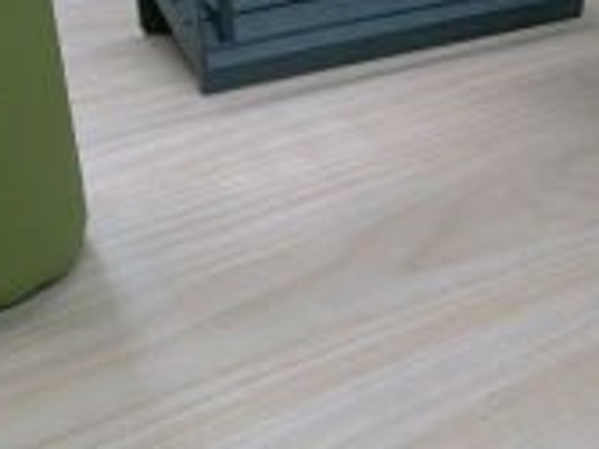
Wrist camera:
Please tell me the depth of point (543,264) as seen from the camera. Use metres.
0.250 m
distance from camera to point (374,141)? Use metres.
0.319 m
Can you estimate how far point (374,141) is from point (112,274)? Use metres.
0.127 m
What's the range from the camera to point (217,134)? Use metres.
0.323 m
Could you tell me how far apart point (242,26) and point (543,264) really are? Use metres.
0.194 m
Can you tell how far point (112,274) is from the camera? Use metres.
0.244 m
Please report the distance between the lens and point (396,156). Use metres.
0.308 m
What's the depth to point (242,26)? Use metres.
0.373 m
